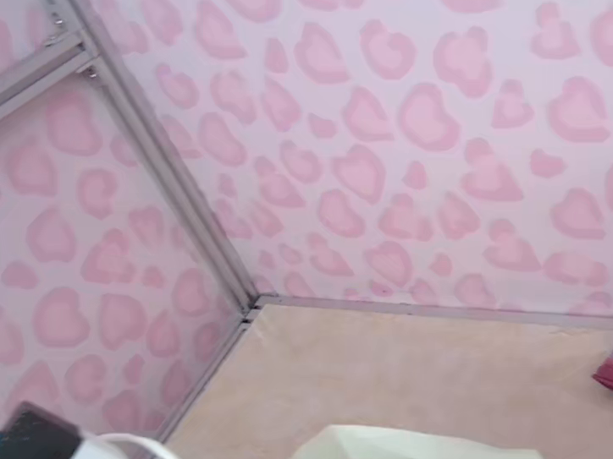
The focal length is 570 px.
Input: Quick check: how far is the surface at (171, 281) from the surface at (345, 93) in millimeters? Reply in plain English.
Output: Straight line: 396 mm.
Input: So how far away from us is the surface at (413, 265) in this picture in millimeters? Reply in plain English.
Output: Depth: 757 mm.
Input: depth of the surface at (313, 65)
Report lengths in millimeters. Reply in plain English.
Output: Looks like 667 mm.
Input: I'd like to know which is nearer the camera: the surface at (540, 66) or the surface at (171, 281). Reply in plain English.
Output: Going with the surface at (540, 66).
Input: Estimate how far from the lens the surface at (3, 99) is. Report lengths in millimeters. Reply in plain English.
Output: Around 706 mm.
